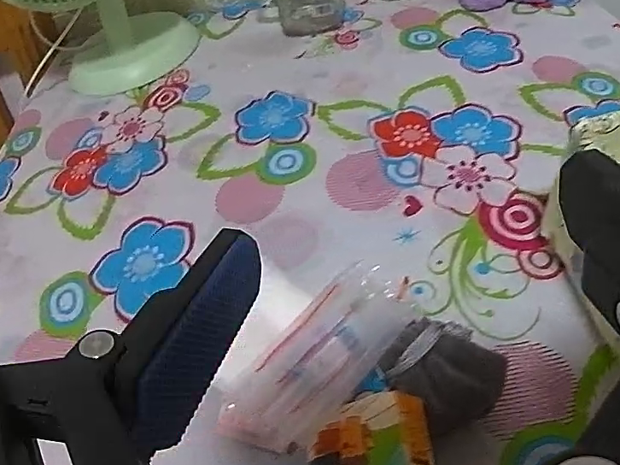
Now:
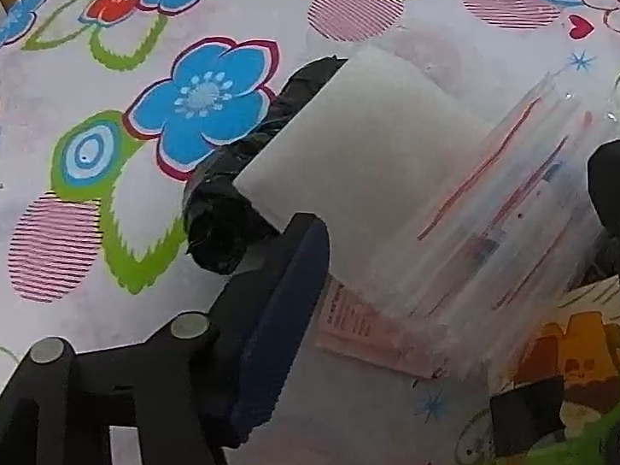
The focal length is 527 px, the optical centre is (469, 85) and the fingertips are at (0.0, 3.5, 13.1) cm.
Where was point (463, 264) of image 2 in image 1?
[278, 386]
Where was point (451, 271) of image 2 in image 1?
[271, 390]
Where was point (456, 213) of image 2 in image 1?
[278, 356]
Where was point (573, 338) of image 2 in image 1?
[347, 430]
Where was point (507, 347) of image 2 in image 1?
[304, 433]
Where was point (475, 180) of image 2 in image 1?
[292, 337]
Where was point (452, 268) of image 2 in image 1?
[272, 388]
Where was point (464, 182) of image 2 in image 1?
[285, 338]
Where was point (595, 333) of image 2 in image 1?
[356, 428]
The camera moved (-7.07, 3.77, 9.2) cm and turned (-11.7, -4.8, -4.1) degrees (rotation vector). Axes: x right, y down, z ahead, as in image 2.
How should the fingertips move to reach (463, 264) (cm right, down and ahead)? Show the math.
In image 1: (278, 386)
Lens distortion: too large to triangulate
Depth by eye: about 12.8 cm
Right of the camera: about -0.2 cm
Down from the camera: about 4.5 cm
From the fingertips = (right, down, depth) - fingertips = (-0.2, 4.5, 12.8) - (0.0, 3.5, 13.1) = (-0.2, 1.0, -0.3) cm
Between the fingers? yes
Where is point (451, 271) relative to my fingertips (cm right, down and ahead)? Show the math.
In image 1: (271, 390)
Lens distortion: too large to triangulate
Depth by eye: about 12.7 cm
Right of the camera: about -0.5 cm
Down from the camera: about 4.7 cm
From the fingertips = (right, down, depth) - fingertips = (-0.5, 4.7, 12.7) - (0.0, 3.5, 13.1) = (-0.5, 1.2, -0.4) cm
Between the fingers? maybe
